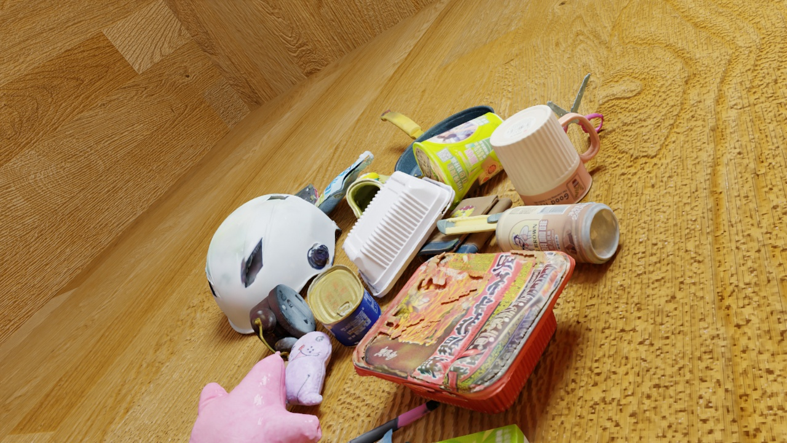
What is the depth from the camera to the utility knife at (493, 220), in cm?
66.3
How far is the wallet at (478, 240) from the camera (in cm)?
72.5
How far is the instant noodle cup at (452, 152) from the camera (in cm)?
81.6
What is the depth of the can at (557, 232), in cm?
58.0
